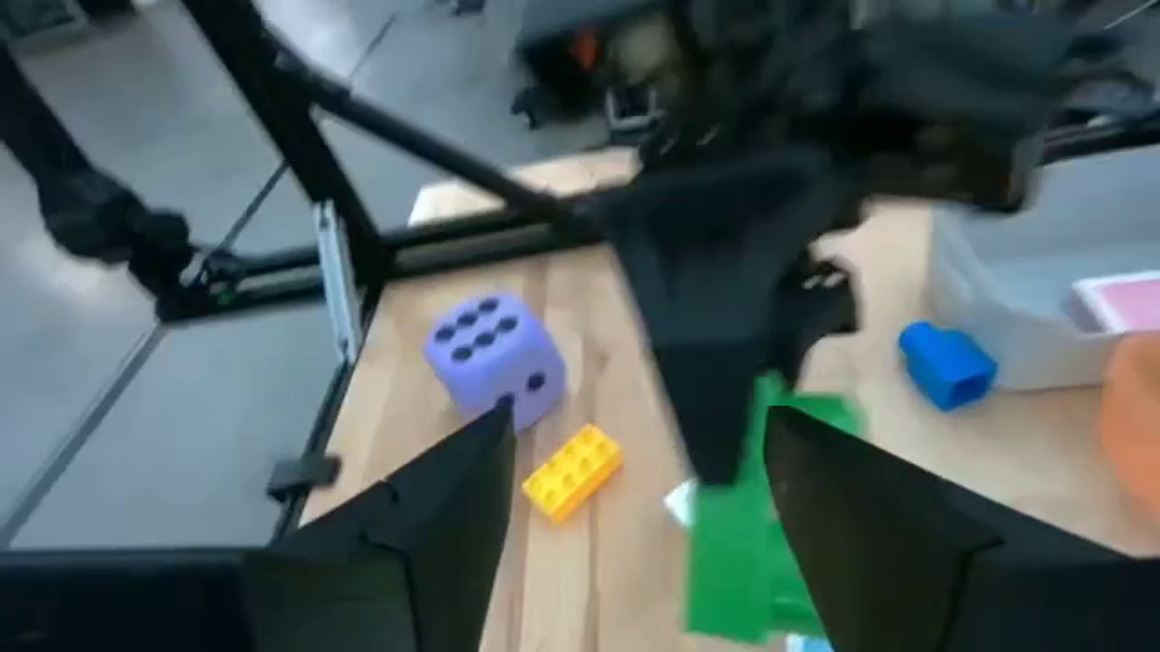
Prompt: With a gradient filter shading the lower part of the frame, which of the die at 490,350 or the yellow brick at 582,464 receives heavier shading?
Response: The yellow brick

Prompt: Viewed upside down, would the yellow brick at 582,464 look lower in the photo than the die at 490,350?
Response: No

